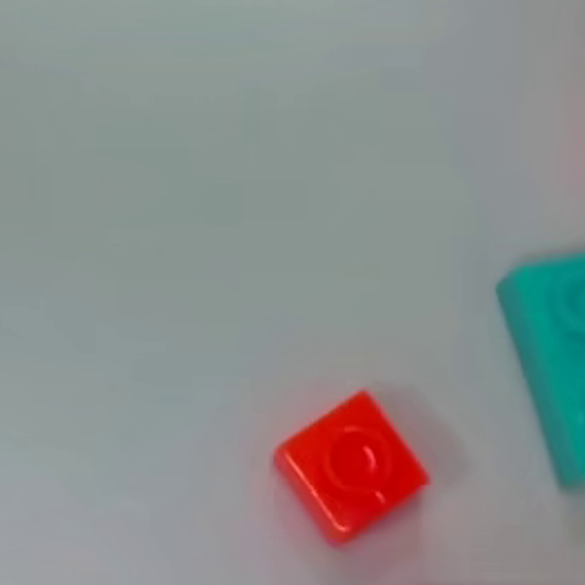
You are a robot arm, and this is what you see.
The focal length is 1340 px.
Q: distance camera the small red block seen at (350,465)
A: 18.2 centimeters.
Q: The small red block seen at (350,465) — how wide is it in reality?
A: 1.5 centimeters.
